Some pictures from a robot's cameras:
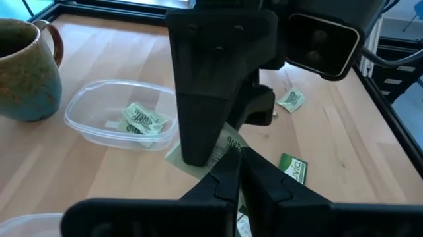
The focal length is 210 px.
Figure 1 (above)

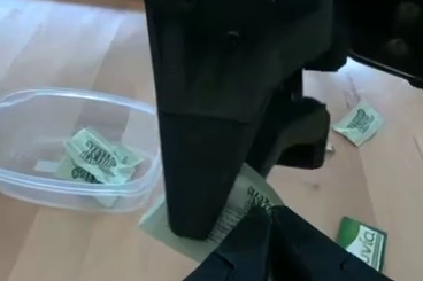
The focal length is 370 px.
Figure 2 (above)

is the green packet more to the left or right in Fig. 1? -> right
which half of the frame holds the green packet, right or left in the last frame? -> right
